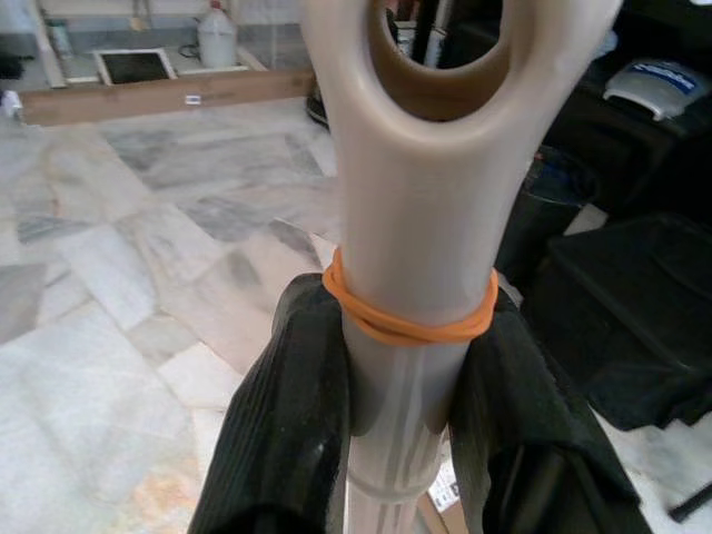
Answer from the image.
> Need to know if pixel (554, 206) is further from the camera than pixel (455, 361). (yes/no)
Yes.
> Report the depth value at pixel (59, 270). Tell me briefly.
Roughly 40.7 in.
> Pixel (223, 228) is how far from the camera? Tell me briefly.
Estimated at 47.8 in.
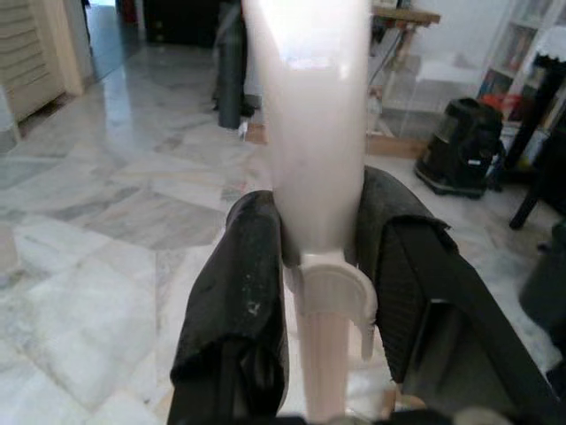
> Need to know if the upright cream dustpan handle at pixel (320, 168) is further from the camera than pixel (104, 239). (yes/no)
No.
> Report the depth value at pixel (18, 278). Tell me briefly.
Roughly 41.3 in.
> Pixel (376, 317) is how far from the camera? Tell me briefly.
Estimated at 2.9 in.
